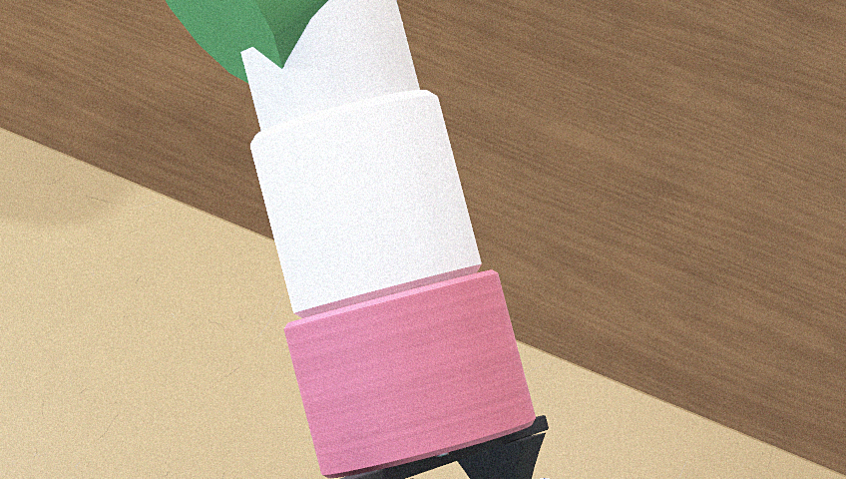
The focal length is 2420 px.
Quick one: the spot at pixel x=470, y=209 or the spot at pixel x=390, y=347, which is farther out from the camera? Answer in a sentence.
Looking at the spot at pixel x=390, y=347 and the spot at pixel x=470, y=209, the one further back is the spot at pixel x=470, y=209.
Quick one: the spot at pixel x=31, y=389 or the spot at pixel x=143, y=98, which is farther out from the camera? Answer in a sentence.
Looking at the spot at pixel x=143, y=98 and the spot at pixel x=31, y=389, the one further back is the spot at pixel x=143, y=98.
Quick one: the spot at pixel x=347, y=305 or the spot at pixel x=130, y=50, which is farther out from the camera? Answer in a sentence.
Looking at the spot at pixel x=130, y=50 and the spot at pixel x=347, y=305, the one further back is the spot at pixel x=130, y=50.
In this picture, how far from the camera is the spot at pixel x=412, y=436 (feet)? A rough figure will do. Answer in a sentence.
In camera coordinates, the spot at pixel x=412, y=436 has a depth of 3 feet.
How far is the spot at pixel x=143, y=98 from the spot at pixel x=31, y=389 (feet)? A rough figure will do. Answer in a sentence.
The vector from the spot at pixel x=143, y=98 to the spot at pixel x=31, y=389 has a length of 3 feet.
